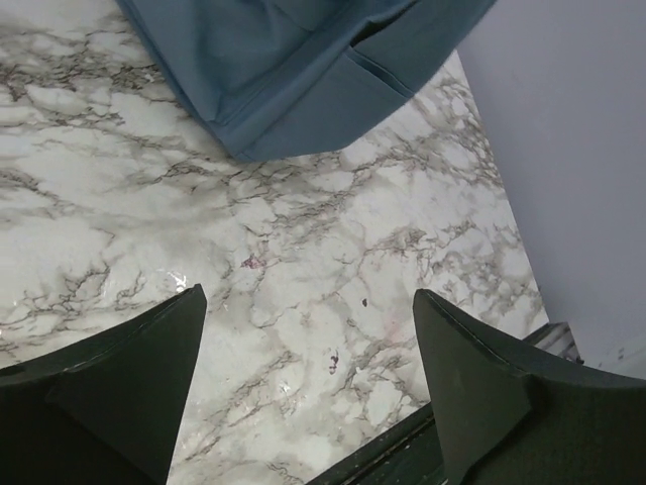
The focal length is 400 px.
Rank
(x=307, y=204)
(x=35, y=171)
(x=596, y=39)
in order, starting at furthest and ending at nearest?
(x=596, y=39), (x=307, y=204), (x=35, y=171)

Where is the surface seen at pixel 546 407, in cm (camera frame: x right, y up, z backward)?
(3.4, -2.5, -6.1)

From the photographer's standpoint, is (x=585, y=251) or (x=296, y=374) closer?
(x=296, y=374)

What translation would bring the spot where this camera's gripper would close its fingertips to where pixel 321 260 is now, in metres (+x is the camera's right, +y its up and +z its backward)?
(0.001, 0.005, -0.288)

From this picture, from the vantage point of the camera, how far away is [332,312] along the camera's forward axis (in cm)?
42.8

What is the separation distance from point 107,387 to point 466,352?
8.1 cm

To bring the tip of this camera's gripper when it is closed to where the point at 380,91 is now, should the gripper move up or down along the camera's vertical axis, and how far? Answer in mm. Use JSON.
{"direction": "up", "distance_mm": 131}

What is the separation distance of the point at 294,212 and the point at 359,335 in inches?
6.10

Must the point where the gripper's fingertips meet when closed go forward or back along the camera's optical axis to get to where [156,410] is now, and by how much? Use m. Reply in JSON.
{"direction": "back", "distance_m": 0.043}

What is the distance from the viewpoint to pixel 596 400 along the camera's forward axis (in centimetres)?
5.0

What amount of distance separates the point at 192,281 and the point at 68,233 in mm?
100

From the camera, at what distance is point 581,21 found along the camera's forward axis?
67.3 centimetres

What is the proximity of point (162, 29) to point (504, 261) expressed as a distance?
618 mm

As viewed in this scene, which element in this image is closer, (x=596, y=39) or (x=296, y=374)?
(x=296, y=374)

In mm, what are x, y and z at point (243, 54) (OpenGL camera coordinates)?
(-63, 146, -298)

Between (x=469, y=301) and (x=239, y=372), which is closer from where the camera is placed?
(x=239, y=372)

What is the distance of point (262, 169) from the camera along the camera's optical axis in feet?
1.382

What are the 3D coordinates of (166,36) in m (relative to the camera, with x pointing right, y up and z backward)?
(-0.128, 0.167, -0.311)

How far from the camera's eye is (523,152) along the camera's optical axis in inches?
30.24

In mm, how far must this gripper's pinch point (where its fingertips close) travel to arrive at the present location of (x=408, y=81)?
196

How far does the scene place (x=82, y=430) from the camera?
7.5 centimetres

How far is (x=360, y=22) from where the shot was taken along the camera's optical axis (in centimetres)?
24.0

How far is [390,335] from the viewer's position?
472 millimetres

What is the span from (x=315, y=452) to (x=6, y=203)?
1.067 feet

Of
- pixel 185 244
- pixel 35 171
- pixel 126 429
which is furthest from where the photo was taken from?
pixel 185 244

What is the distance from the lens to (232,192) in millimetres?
390

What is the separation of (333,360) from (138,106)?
0.307m
